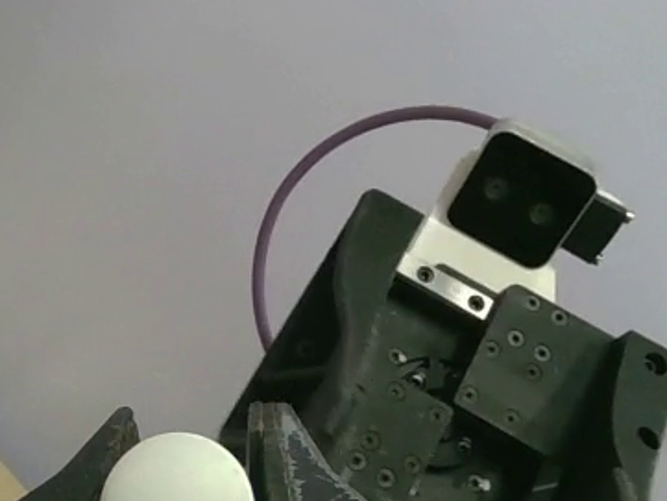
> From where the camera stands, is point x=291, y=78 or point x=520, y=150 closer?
Point x=520, y=150 is in front.
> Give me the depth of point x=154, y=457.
97 millimeters from the camera.
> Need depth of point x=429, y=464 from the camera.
The depth is 262 millimeters.
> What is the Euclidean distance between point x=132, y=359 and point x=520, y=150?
558 millimeters or so.
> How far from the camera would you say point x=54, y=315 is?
Approximately 749 millimeters.
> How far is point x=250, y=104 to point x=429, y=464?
The distance is about 502 millimeters.
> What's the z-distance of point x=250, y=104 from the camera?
Point x=250, y=104 sits about 710 millimeters away.
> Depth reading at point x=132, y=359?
About 766 millimeters.
